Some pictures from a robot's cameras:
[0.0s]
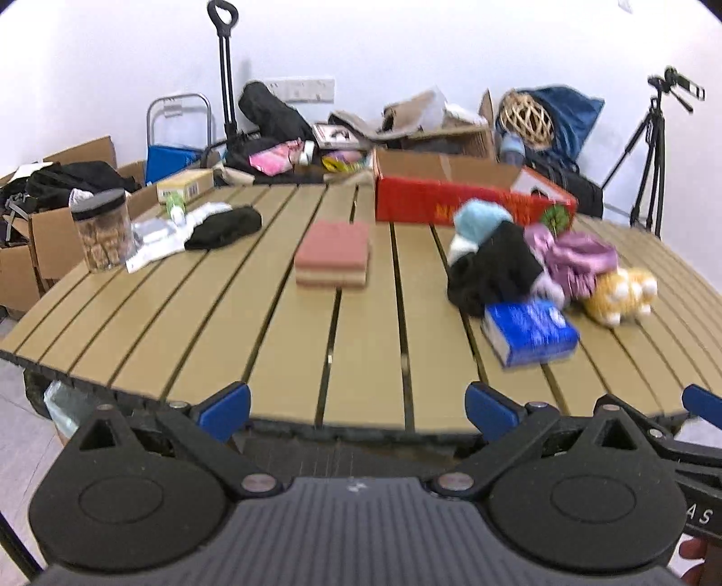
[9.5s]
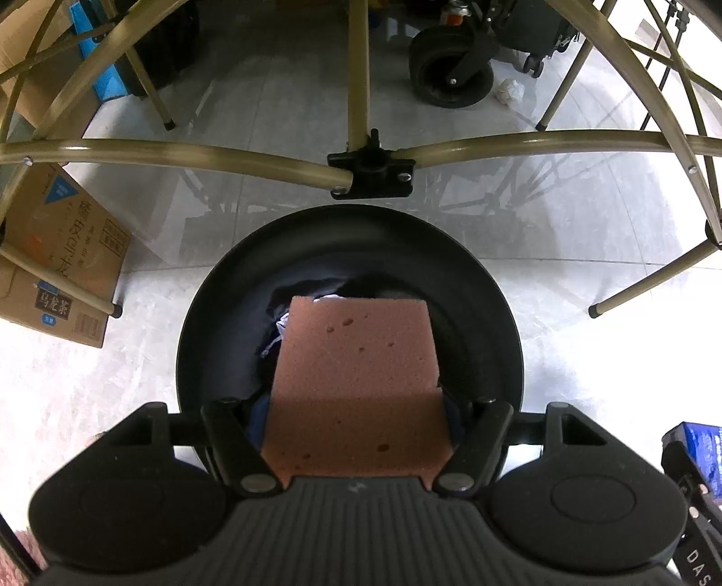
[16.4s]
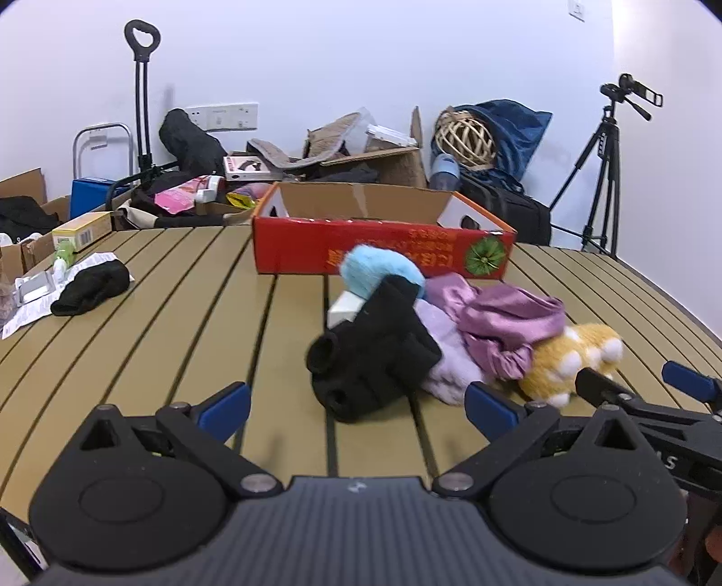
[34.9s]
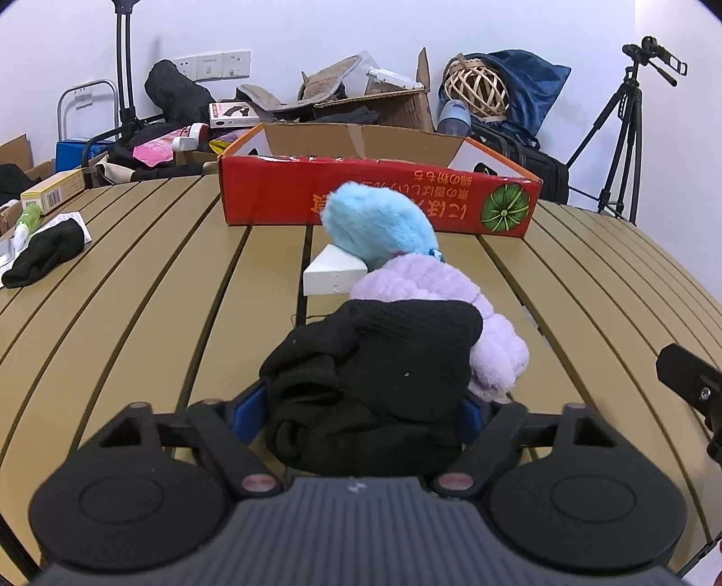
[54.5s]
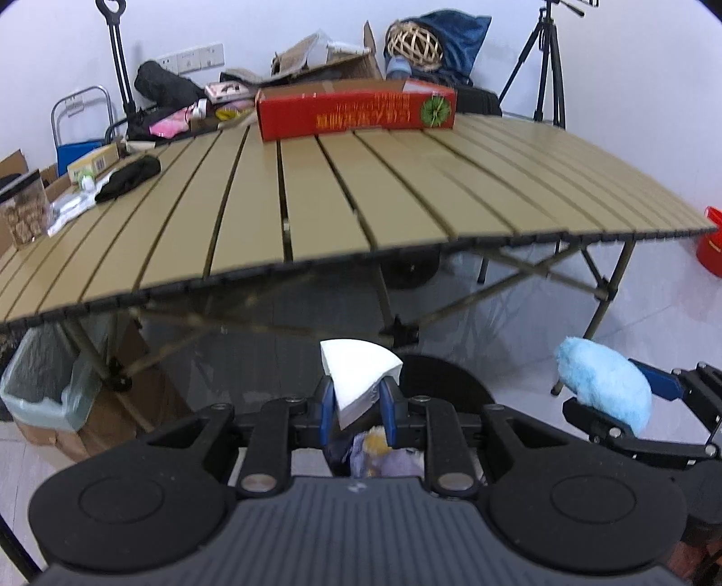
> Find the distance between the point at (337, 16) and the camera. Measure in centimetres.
87.4 cm.
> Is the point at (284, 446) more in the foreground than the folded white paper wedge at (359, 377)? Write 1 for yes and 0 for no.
1
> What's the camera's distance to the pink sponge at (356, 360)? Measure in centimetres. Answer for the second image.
13.4 cm.
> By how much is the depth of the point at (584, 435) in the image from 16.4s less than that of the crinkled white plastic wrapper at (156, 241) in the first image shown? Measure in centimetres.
35.4 cm.
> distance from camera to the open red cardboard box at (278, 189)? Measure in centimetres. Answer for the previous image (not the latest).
29.3 cm.
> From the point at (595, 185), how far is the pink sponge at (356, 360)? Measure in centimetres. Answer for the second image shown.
72.4 cm.
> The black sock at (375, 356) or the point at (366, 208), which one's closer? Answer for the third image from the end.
The black sock at (375, 356).
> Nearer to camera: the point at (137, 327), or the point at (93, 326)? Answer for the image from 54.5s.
The point at (93, 326).
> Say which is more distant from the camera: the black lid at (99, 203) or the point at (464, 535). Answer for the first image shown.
The black lid at (99, 203).
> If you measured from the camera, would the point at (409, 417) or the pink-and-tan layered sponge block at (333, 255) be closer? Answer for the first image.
The point at (409, 417).
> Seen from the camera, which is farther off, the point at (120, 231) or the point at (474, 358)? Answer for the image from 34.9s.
The point at (120, 231).
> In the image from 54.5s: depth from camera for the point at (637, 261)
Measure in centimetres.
108.2 cm.
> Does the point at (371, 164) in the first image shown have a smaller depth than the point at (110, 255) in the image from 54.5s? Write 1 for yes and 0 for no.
0
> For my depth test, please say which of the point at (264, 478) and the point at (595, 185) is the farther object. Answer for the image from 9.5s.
The point at (595, 185).
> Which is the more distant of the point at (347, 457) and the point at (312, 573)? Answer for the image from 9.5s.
The point at (347, 457).
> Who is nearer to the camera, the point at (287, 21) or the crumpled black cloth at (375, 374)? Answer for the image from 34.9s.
The crumpled black cloth at (375, 374).
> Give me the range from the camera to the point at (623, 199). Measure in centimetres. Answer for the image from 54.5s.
33.8 cm.
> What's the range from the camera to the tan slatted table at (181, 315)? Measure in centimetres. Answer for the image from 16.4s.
30.5 cm.
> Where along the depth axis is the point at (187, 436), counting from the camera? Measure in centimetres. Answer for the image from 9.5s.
8.4 cm.
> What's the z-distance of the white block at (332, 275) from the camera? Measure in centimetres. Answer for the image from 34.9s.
22.6 cm.
